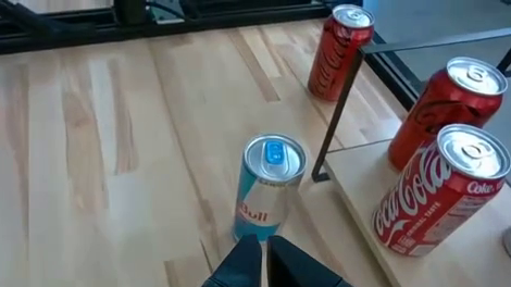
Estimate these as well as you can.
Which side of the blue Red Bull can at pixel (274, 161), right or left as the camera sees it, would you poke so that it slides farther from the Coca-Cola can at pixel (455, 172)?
right
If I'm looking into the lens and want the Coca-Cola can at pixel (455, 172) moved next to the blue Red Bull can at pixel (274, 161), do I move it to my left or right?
right
